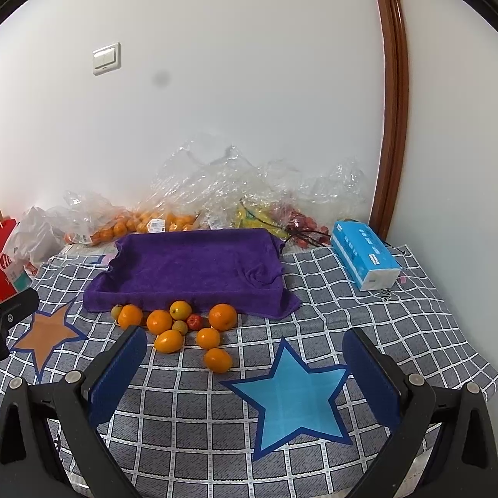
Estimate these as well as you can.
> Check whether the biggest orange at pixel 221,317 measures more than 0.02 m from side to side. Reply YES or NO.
YES
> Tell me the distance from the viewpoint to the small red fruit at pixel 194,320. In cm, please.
34.0 cm
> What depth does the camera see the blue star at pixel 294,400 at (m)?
0.248 m
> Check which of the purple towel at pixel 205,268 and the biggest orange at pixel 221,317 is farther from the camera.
the purple towel
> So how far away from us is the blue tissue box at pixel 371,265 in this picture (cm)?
37.4 cm
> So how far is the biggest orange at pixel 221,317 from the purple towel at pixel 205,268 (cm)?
15.7 cm
